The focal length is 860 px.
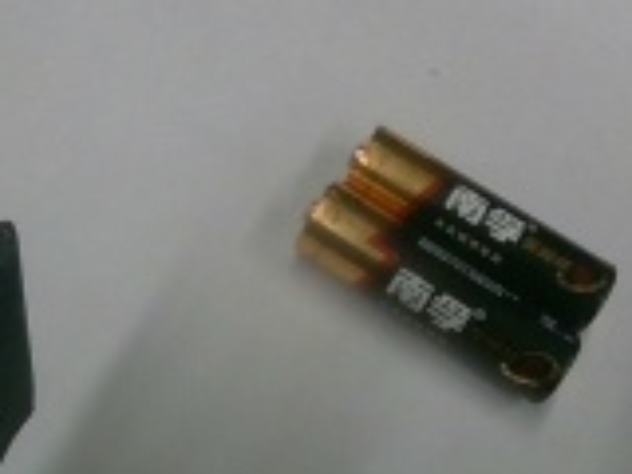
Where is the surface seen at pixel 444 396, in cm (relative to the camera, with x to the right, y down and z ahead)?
(2.2, 2.7, 14.6)

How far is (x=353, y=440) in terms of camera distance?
0.139 meters

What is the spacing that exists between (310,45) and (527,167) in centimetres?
5.0

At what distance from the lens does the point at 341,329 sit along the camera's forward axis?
14.7 centimetres

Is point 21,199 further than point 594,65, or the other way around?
point 594,65

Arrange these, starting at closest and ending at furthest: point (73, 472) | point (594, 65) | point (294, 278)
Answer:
point (73, 472) < point (294, 278) < point (594, 65)

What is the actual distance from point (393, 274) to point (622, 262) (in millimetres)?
52

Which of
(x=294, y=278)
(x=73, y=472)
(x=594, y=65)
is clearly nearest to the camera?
(x=73, y=472)

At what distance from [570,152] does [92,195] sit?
3.73 inches

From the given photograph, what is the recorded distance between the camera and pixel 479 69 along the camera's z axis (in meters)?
0.179

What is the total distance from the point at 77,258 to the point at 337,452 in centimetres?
5.3

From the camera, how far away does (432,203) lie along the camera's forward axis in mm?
148

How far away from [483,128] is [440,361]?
5.1 cm

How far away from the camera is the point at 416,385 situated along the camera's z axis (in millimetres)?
146

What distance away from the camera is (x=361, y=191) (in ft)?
0.484

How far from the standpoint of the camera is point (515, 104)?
0.177m

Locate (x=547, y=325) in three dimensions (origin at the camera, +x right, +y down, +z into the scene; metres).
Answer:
(0.038, 0.015, 0.143)

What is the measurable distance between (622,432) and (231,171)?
0.271 feet

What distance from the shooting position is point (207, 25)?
0.550 feet

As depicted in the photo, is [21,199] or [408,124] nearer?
[21,199]

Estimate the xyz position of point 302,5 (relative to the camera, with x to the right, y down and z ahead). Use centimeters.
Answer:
(-0.3, -4.8, 17.5)

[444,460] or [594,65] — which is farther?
[594,65]

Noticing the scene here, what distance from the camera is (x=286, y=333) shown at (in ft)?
0.474
